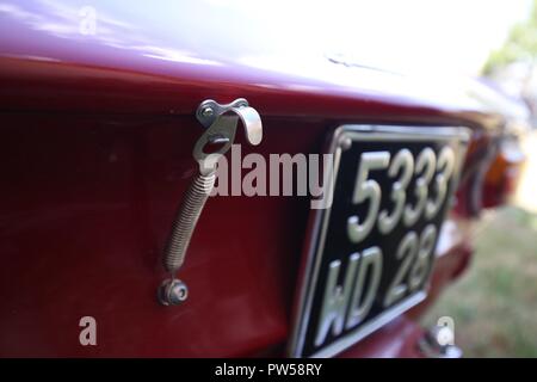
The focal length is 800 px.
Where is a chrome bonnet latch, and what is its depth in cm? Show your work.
Location: (204, 182)
Opposite edges: (161, 301), (240, 98)
Size in the image = sqrt((240 - 161)^2 + (301 - 98)^2) = 218 px
Physical size: about 14.5 cm
Distance = focal length * physical size / size in the image = 800 * 14.5 / 218 = 53.2 cm
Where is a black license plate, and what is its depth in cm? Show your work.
Location: (374, 233)
Opposite edges: (316, 355), (424, 128)
Size in the image = sqrt((424 - 316)^2 + (355 - 128)^2) = 251 px
Physical size: about 22.4 cm
Distance = focal length * physical size / size in the image = 800 * 22.4 / 251 = 71.4 cm
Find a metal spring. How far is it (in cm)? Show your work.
Location: (186, 221)
Opposite edges: (167, 270), (211, 172)
Size in the image = sqrt((211 - 167)^2 + (270 - 172)^2) = 107 px
Physical size: about 7.4 cm
Distance = focal length * physical size / size in the image = 800 * 7.4 / 107 = 55.3 cm
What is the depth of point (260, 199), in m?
0.640
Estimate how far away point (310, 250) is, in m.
0.658
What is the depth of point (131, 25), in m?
0.518
